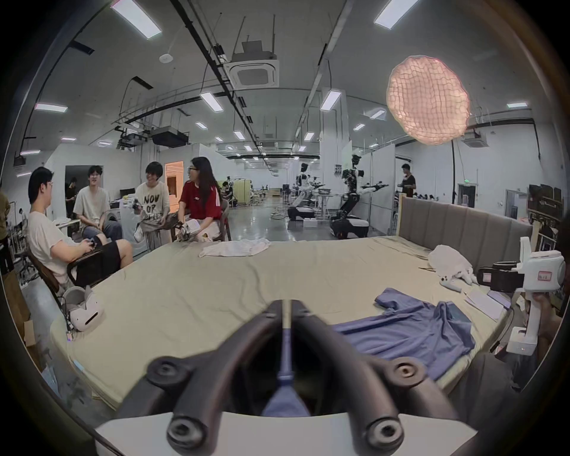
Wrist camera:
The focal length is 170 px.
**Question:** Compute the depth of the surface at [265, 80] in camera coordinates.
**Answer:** 262.2 cm

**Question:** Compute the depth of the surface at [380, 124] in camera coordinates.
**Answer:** 621.5 cm

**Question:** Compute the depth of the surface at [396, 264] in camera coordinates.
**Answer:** 77.0 cm

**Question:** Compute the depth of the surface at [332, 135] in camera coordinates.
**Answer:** 567.4 cm

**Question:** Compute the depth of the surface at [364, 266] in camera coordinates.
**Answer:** 78.5 cm

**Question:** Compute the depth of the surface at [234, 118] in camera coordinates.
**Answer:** 618.6 cm

